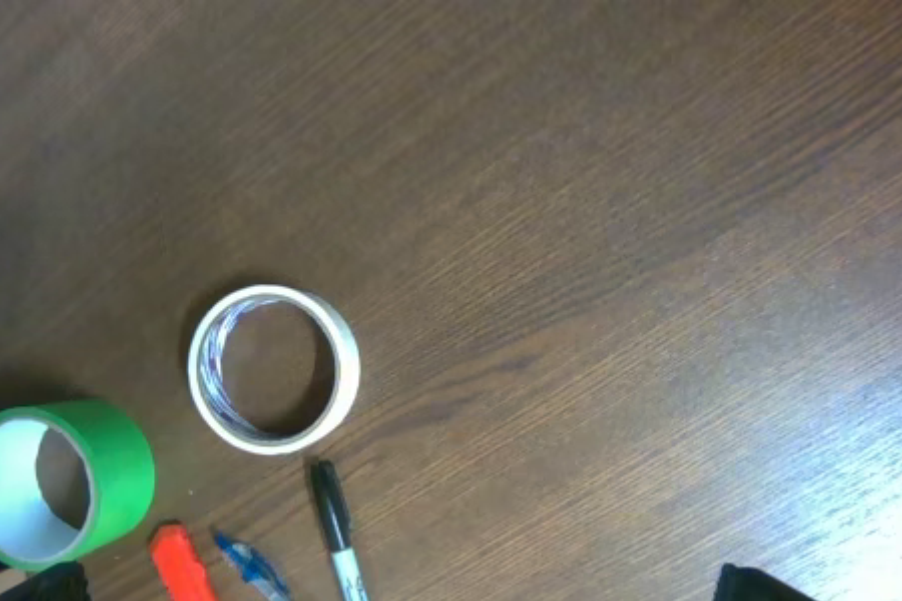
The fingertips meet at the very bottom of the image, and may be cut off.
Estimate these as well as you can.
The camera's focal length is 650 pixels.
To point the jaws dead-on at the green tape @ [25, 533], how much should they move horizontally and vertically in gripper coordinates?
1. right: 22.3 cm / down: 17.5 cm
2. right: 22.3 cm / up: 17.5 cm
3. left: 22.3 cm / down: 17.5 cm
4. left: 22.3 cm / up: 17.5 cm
3.

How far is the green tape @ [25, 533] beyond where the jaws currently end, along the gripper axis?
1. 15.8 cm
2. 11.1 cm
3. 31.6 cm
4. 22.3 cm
4.

